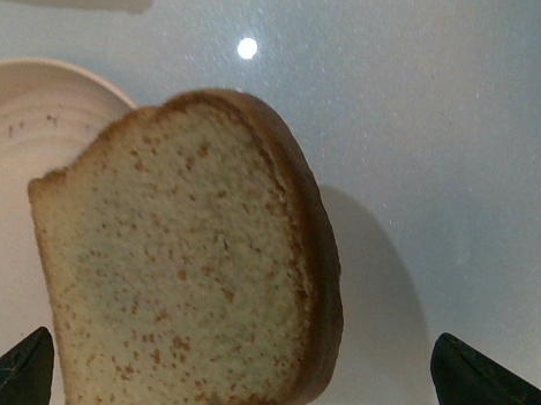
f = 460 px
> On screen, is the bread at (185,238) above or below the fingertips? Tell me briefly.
The bread at (185,238) appears above the fingertips in the image.
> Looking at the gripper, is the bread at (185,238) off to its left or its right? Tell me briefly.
From what I can see, left.
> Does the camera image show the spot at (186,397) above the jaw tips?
No.
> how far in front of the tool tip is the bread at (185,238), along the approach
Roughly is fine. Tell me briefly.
2in forward.
